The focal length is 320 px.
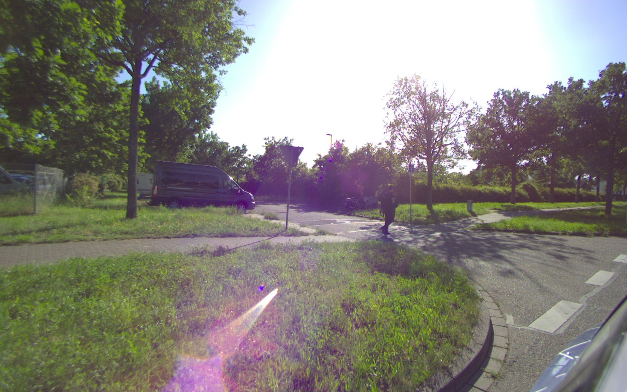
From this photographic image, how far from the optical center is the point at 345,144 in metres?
36.3

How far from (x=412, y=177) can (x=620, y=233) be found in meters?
22.2

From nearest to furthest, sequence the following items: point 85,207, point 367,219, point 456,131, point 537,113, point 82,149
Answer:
1. point 85,207
2. point 367,219
3. point 82,149
4. point 456,131
5. point 537,113

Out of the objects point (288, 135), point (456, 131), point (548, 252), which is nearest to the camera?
point (548, 252)

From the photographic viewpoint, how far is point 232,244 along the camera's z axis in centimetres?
763

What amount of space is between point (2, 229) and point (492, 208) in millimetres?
25828

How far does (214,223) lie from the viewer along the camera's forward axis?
1007 cm

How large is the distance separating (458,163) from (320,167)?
47.7ft

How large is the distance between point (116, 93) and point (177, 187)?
45.4 feet

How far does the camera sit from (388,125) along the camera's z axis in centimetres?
2130

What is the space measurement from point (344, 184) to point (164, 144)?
17461 millimetres

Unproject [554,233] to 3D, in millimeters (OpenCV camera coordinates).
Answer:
(9387, 1517, 12442)

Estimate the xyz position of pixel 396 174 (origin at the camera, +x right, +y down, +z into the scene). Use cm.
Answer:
(877, -169, 3261)

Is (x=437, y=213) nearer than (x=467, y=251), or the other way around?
(x=467, y=251)

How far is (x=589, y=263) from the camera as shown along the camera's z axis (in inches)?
279

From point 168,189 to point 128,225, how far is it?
9.20 m

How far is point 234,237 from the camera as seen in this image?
346 inches

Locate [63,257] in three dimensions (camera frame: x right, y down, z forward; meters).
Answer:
(-4.05, 1.04, 5.34)

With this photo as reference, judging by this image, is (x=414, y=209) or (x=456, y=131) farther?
(x=456, y=131)

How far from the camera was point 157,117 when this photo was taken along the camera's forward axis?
29.0 meters

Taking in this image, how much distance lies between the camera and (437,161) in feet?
79.9

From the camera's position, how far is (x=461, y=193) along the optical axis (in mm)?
37343

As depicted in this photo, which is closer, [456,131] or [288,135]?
[456,131]
